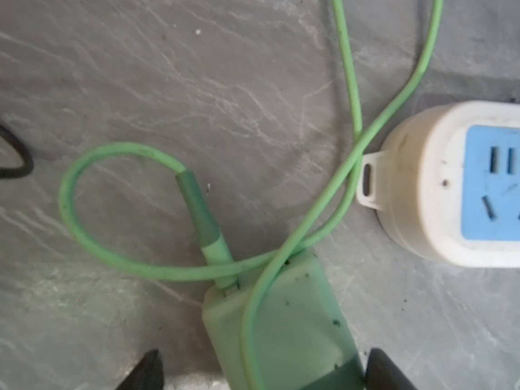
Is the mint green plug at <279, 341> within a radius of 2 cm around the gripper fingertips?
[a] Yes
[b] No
[a] Yes
